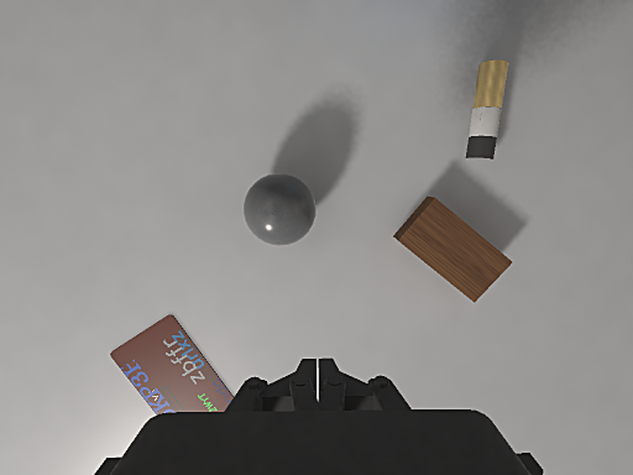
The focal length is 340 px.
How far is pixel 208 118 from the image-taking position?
0.653 ft

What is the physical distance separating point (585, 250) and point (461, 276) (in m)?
0.081

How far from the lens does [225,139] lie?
201 mm

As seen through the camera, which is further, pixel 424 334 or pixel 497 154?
pixel 424 334

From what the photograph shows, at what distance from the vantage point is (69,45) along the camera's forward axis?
196mm

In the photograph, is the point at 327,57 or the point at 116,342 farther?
the point at 116,342

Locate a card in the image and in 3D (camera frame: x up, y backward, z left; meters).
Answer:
(171, 370), at (-0.090, -0.227, 0.098)

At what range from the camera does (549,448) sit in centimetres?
22.5

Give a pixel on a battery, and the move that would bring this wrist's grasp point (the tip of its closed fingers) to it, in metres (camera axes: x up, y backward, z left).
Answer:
(486, 109), offset (0.119, -0.051, -0.090)

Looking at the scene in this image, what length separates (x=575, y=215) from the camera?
19.9 cm

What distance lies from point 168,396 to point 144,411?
2.3 centimetres

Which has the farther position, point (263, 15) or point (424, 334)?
point (424, 334)

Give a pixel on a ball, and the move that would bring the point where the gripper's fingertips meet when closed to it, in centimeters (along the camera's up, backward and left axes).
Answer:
(280,209), offset (6.4, -3.9, 1.8)

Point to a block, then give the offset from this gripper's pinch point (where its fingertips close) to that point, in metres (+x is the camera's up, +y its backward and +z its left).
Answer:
(453, 248), offset (0.045, -0.062, -0.077)

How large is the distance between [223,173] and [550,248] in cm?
20.3

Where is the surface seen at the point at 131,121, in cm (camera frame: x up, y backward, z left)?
(6.9, -20.1, 11.1)

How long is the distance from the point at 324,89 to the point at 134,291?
174mm

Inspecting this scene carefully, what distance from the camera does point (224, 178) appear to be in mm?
205

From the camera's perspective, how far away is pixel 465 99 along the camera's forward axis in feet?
0.627

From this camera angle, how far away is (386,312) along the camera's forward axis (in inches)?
8.44

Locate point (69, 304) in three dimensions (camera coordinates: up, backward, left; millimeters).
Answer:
(-45, -223, 164)
